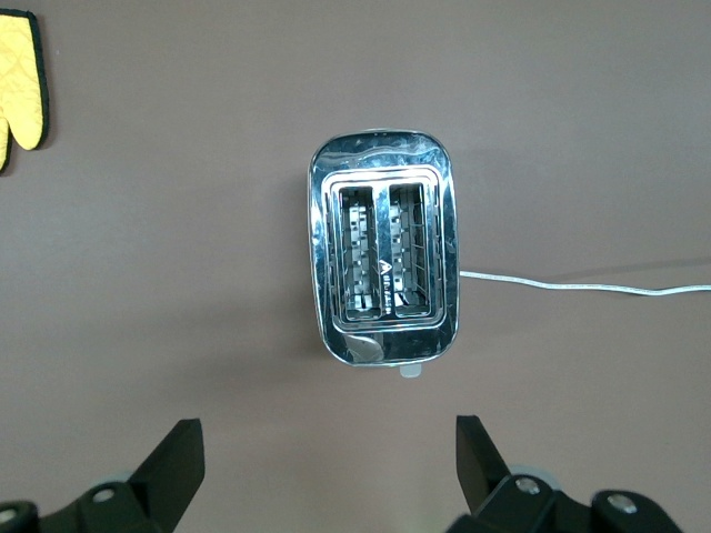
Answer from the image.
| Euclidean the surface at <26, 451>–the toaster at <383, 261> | 63 cm. |
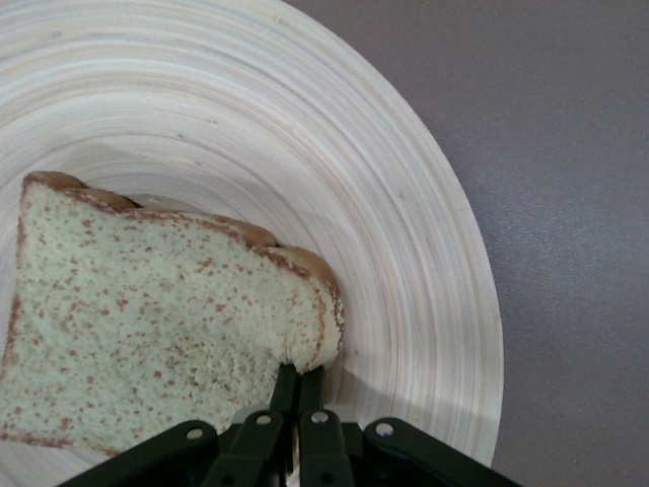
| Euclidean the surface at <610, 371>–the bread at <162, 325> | 19 cm. |
